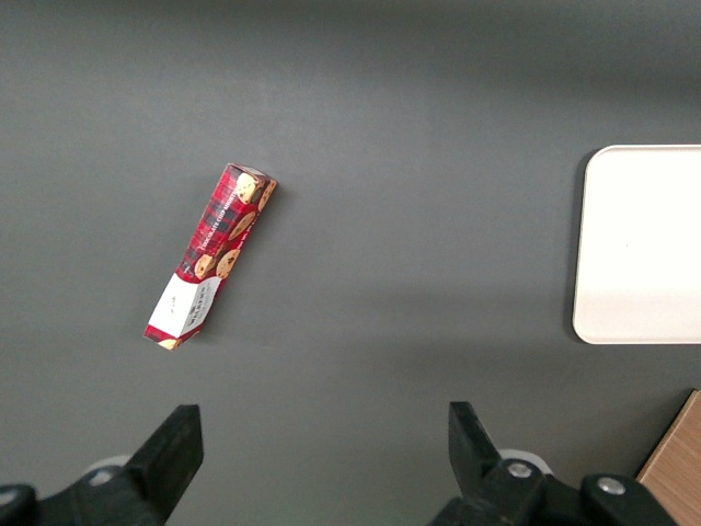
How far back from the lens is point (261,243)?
about 53.8 centimeters
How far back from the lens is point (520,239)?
about 54.4 centimeters
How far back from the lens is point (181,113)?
about 50.7 centimeters
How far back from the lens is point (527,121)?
about 51.8 centimeters
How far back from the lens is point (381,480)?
about 60.9 centimeters
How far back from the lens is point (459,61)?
about 50.3 centimeters
